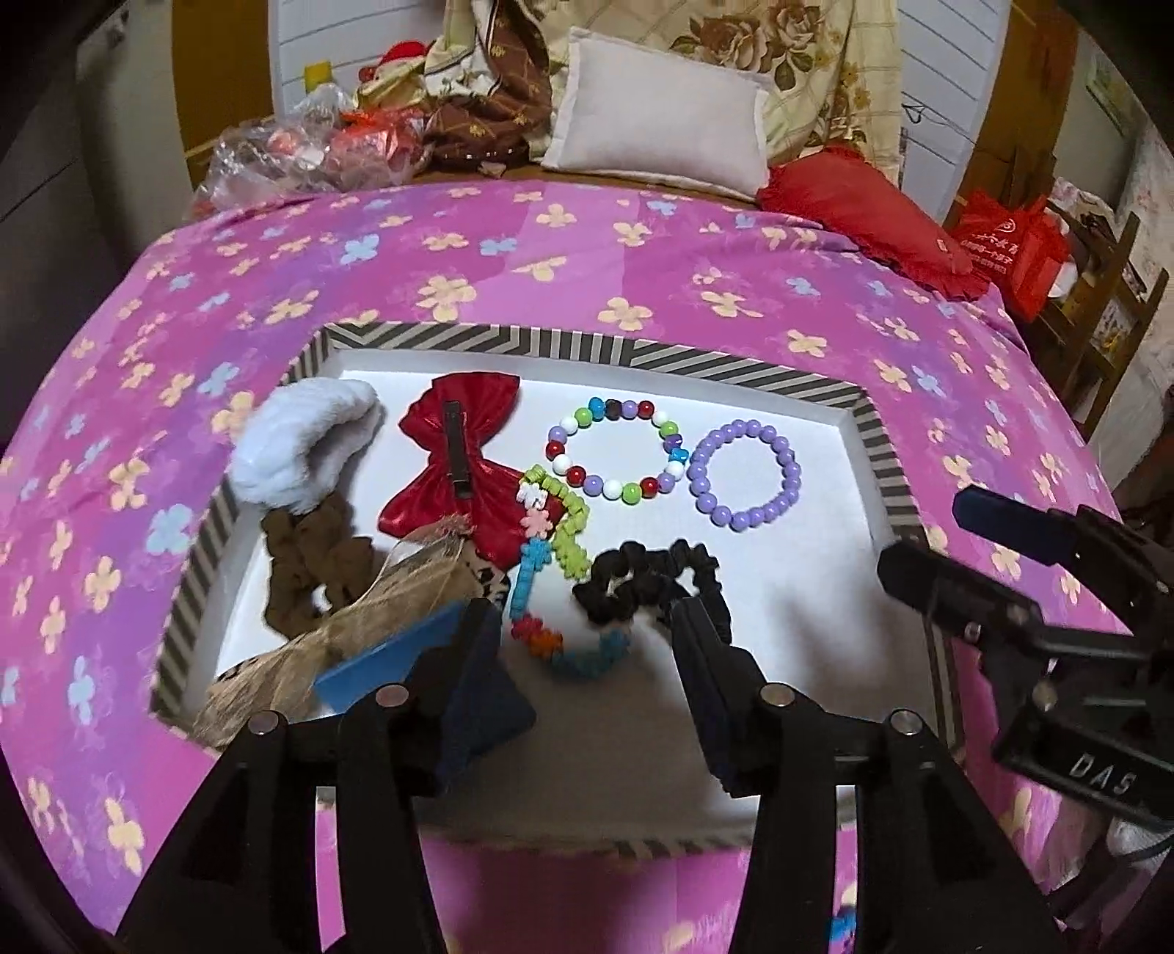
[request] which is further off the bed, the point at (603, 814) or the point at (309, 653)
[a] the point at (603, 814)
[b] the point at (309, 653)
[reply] b
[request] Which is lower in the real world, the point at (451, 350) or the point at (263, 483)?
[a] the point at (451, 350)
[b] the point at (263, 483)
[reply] a
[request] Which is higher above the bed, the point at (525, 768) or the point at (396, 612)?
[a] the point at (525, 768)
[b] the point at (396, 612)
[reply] b
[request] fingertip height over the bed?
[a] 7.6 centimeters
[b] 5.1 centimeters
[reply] b
